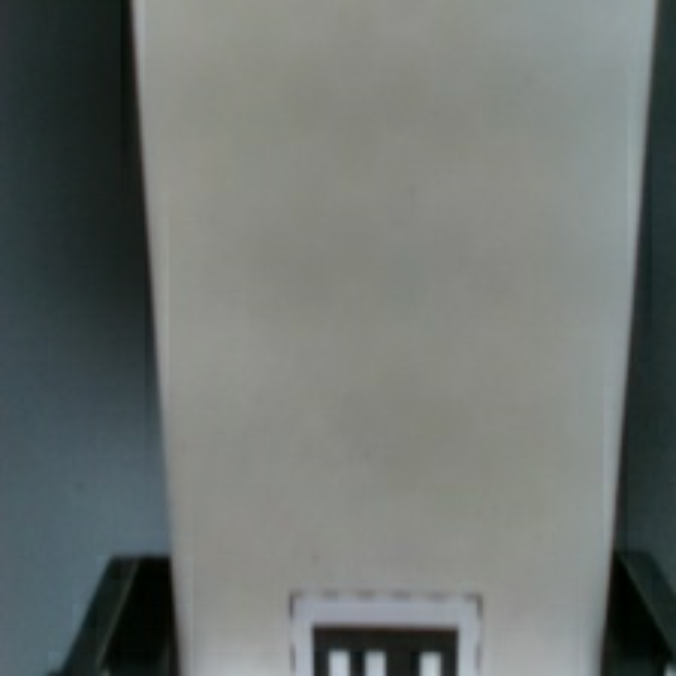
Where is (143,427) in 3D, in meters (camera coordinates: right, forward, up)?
(-0.047, 0.113, -0.013)

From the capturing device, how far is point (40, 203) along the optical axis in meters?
0.107

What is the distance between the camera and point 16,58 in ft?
0.338

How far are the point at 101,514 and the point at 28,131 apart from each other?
52 millimetres

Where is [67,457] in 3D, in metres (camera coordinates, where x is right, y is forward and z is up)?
(-0.066, 0.115, -0.017)

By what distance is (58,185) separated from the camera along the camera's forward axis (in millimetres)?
107

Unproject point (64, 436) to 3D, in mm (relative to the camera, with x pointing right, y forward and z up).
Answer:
(-66, 114, -14)

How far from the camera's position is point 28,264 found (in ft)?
0.358

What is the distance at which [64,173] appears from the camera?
0.106 meters

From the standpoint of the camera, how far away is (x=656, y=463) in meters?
0.112

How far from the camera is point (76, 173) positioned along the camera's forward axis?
4.18 inches

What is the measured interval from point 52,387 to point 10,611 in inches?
1.47

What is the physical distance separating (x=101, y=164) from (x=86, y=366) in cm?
2.7

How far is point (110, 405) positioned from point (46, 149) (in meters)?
0.035

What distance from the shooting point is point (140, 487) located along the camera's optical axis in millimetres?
115

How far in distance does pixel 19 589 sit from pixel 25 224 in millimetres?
53

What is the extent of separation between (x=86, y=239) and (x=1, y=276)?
21 millimetres

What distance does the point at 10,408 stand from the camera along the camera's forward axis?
114mm
